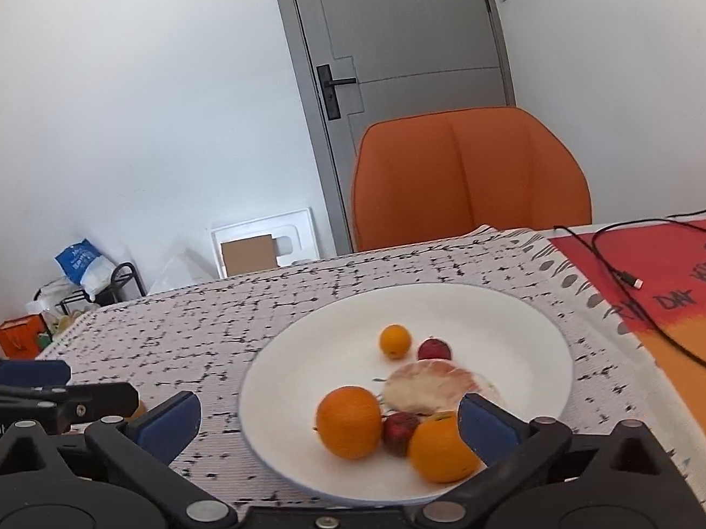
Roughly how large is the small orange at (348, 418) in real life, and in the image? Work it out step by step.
True size ~ 4.0 cm
Opposite edges: (348, 386), (348, 459)
Size in the image = 459 - 386 = 73 px
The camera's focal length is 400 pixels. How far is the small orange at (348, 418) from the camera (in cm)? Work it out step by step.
Depth = focal length * true size / size in the image = 400 * 4.0 / 73 = 21.9 cm
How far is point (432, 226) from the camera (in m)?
0.72
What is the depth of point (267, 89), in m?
1.50
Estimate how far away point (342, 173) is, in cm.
163.7
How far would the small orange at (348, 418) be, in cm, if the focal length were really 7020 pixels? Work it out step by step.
Depth = focal length * true size / size in the image = 7020 * 4.0 / 73 = 384.7 cm
